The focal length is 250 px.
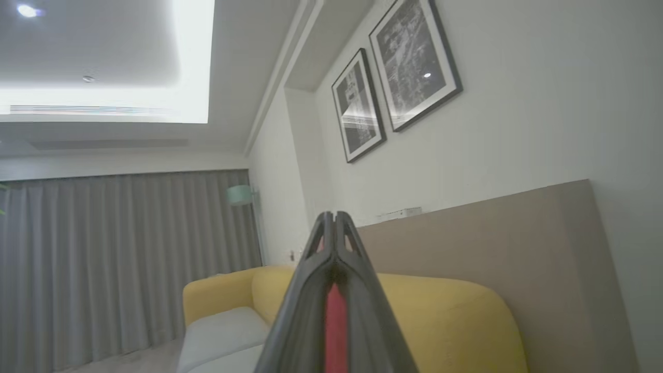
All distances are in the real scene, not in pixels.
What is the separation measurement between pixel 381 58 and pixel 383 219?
92.0cm

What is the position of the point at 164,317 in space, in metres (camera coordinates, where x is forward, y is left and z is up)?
(2.966, 2.006, -1.432)

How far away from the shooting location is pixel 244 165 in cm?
386.2

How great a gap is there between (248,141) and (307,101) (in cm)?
162.6

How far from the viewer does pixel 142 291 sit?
2.932 m

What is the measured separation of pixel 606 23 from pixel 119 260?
4.158m

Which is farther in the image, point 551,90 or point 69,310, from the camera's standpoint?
point 69,310

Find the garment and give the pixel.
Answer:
(336, 321)

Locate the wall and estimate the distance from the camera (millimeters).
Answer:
(518,103), 877 millimeters

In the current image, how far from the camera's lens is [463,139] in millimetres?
1078

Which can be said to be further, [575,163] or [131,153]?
[131,153]

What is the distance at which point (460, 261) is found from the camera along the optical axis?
84.3 centimetres

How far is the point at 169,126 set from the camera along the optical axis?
115.18 inches

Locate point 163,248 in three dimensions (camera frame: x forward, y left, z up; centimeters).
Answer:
(313.9, 211.7, -63.5)

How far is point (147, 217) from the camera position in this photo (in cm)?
314.7

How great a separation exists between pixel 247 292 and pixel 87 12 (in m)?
2.581

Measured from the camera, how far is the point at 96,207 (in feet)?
9.590

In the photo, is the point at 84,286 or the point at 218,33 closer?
the point at 218,33

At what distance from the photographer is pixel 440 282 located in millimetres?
744
